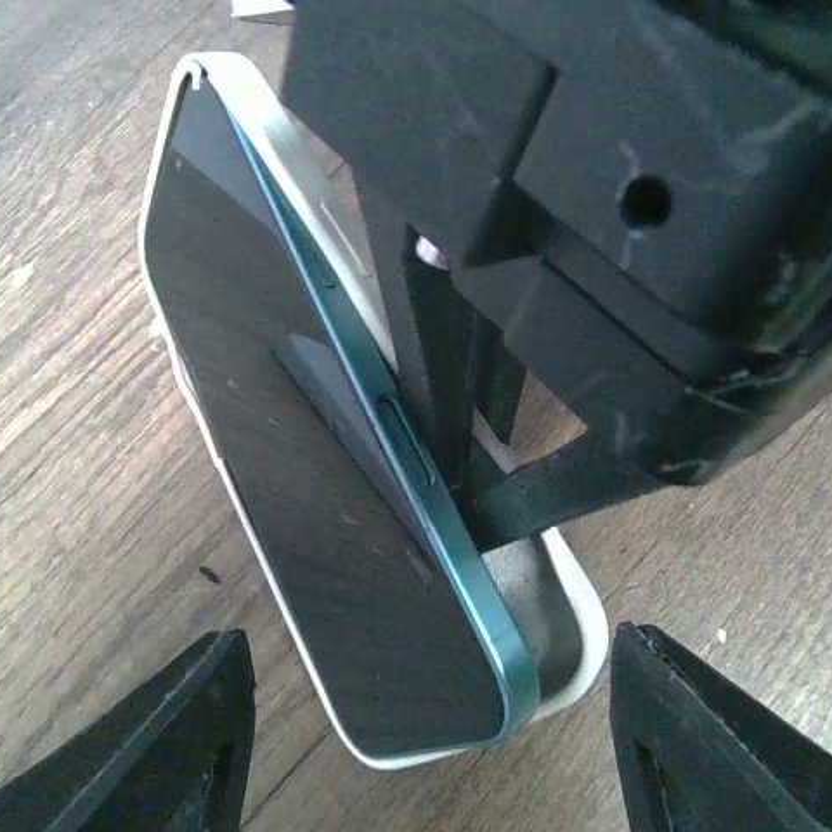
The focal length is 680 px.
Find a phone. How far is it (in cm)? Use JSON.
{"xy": [404, 628], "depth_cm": 12.7}
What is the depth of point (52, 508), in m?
0.206
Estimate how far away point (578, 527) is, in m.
0.171
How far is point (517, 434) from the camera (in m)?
0.183
